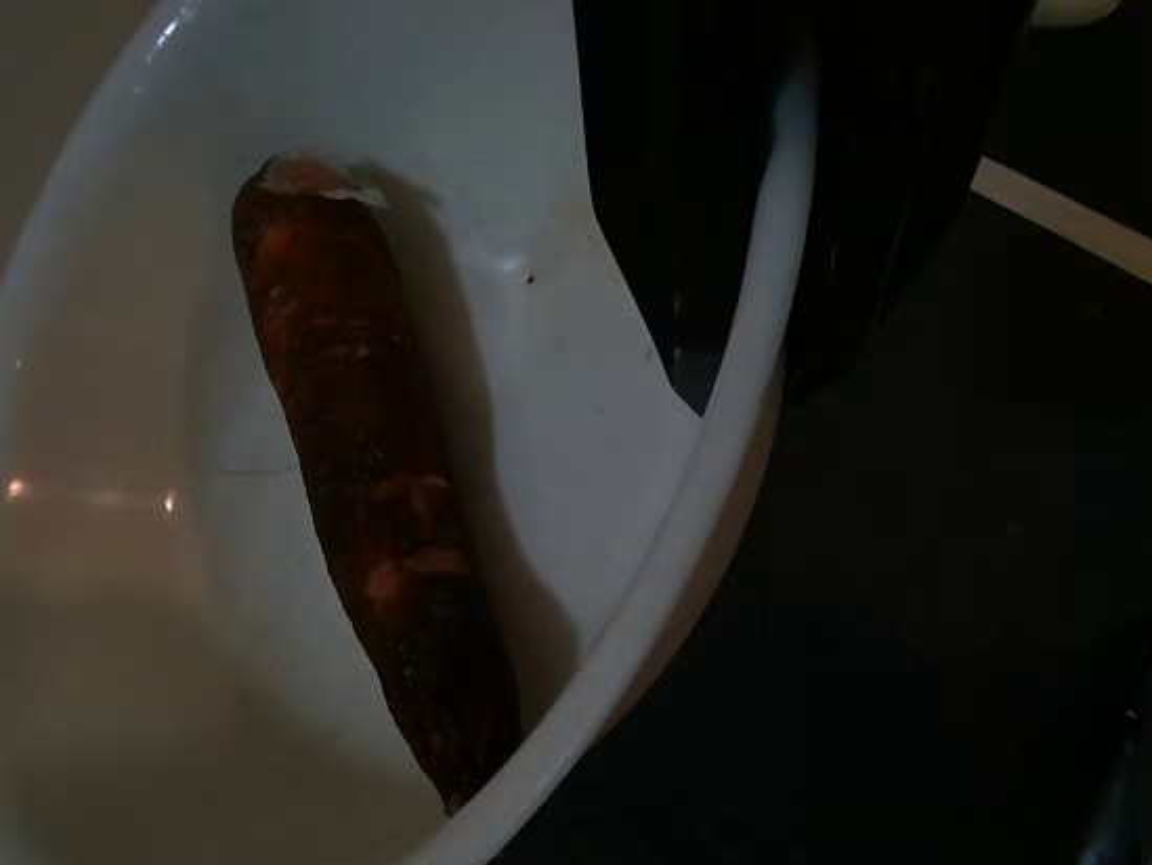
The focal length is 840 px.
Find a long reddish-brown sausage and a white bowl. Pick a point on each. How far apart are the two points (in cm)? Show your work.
Long reddish-brown sausage: at (380, 507), depth ≈ 12.0 cm
White bowl: at (129, 693), depth ≈ 14.8 cm
Gap across the image ≈ 6.5 cm
Depth gap = 14.8 - 12.0 = 2.8 cm
Total distance = sqrt(gap across the image^2 + depth gap^2) = sqrt(6.5^2 + 2.8^2) = 7.1 cm
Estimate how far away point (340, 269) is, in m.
0.136
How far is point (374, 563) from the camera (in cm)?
11.7
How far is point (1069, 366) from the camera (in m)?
0.420
